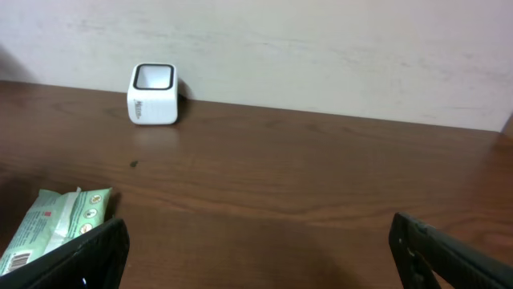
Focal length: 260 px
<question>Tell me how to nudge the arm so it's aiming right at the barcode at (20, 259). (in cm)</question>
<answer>left: 20.9 / down: 11.9</answer>
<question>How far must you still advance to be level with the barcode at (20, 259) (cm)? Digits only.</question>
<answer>9.3</answer>
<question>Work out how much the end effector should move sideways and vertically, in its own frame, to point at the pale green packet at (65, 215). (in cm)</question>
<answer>left: 19.5 / down: 10.6</answer>
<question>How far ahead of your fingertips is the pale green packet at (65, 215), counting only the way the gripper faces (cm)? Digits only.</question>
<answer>13.7</answer>
